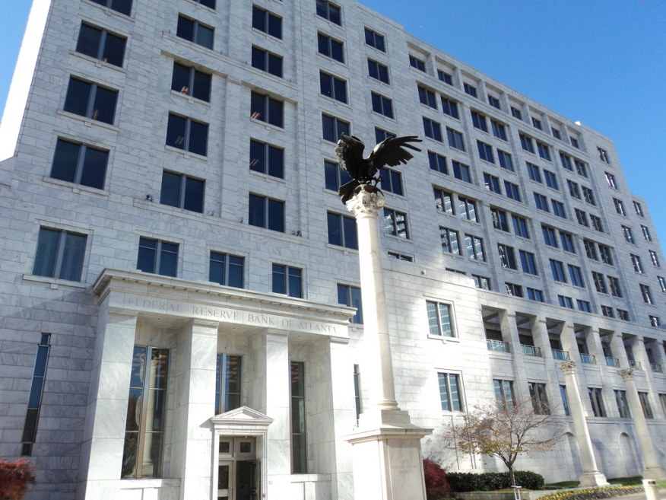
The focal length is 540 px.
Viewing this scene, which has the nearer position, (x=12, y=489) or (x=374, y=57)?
(x=12, y=489)

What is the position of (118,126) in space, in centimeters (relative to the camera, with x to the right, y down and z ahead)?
(-1130, -650, 2830)

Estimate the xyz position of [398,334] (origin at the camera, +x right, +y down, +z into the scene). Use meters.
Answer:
(4.07, 5.28, 33.53)

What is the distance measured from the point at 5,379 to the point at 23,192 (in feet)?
27.3

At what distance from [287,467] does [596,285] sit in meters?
44.7

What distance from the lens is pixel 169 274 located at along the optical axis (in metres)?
27.0

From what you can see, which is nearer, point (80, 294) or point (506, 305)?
point (80, 294)

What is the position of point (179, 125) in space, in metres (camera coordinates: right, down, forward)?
(-8.96, -7.21, 31.19)

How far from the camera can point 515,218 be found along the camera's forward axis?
52031 mm

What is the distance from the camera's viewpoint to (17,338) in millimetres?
21672

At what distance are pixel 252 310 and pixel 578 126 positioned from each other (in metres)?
57.2

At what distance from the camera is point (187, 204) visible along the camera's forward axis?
96.6 ft

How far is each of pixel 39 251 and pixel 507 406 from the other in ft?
95.6

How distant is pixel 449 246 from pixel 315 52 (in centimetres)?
1851

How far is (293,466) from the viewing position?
26203 mm

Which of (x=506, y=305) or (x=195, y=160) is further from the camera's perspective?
(x=506, y=305)

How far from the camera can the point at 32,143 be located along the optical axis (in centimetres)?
2516

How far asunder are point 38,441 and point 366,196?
15757 mm

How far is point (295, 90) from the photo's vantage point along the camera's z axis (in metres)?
37.4

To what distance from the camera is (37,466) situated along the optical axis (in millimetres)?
20422

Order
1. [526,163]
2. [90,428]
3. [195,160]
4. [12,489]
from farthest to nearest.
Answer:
[526,163] > [195,160] > [90,428] > [12,489]

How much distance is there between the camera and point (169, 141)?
30.3m

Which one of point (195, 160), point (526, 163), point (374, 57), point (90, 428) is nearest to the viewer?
point (90, 428)
